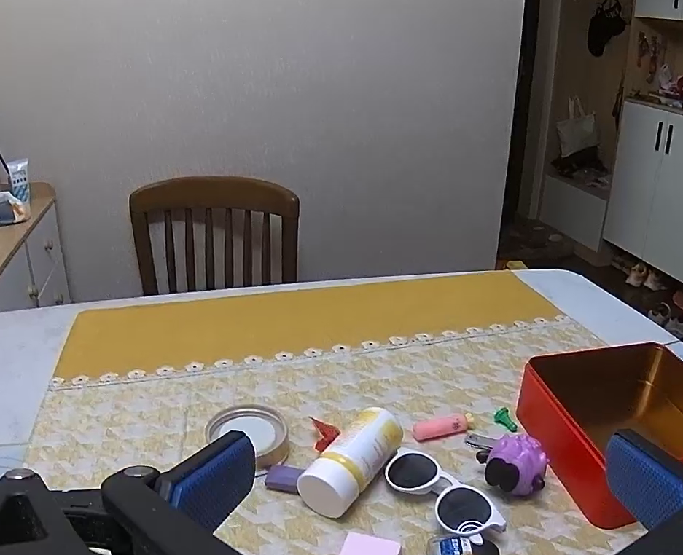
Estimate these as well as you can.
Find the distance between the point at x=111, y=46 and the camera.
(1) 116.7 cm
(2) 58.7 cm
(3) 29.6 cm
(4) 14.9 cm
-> 1
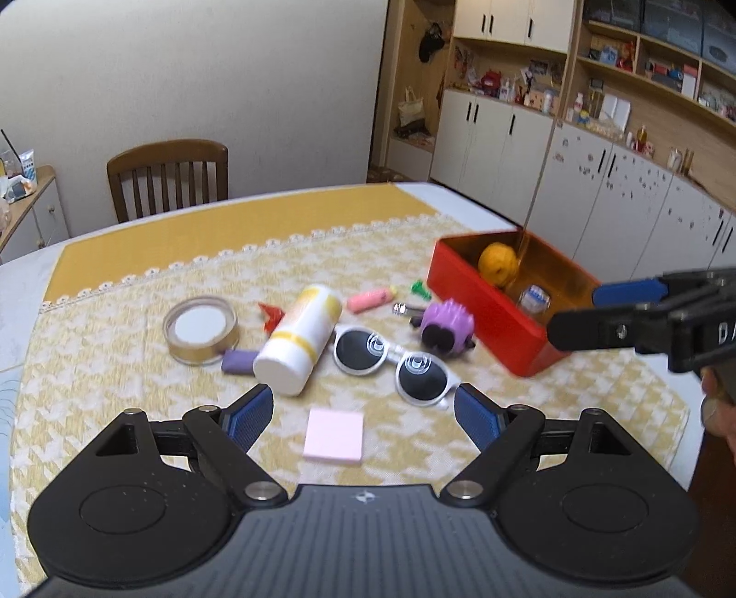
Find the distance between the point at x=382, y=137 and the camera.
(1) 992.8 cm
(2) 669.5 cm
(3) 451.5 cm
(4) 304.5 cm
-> 4
